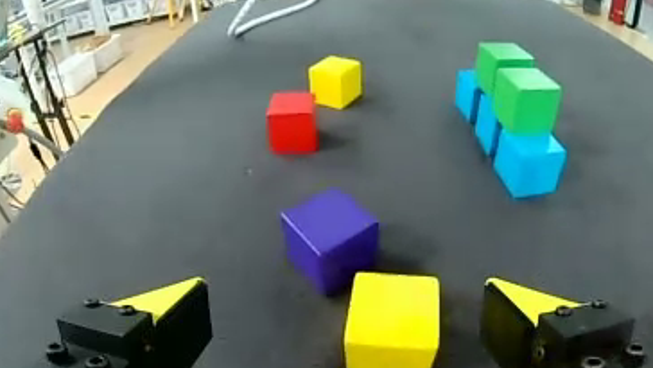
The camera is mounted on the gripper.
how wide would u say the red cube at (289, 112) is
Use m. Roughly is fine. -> Close to 0.03 m.
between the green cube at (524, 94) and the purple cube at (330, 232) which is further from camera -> That would be the green cube.
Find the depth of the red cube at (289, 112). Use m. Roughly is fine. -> 0.23 m from the camera.
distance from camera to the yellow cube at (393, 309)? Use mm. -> 116 mm from the camera.
